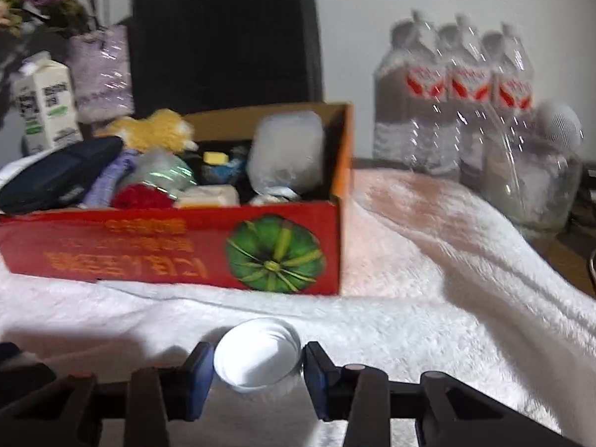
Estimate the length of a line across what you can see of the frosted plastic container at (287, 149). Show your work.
Physical size ≈ 6.8 cm
Edge pixels: (247, 160), (324, 153)
Size in the image = sqrt((324 - 247)^2 + (160 - 153)^2) = 77 px
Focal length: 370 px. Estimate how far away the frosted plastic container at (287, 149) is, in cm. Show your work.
Depth = focal length * physical size / size in the image = 370 * 6.8 / 77 = 32.7 cm
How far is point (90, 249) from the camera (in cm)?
24.8
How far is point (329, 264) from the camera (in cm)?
20.3
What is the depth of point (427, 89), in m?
0.394
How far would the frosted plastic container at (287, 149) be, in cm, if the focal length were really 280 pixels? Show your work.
Depth = focal length * physical size / size in the image = 280 * 6.8 / 77 = 24.7 cm
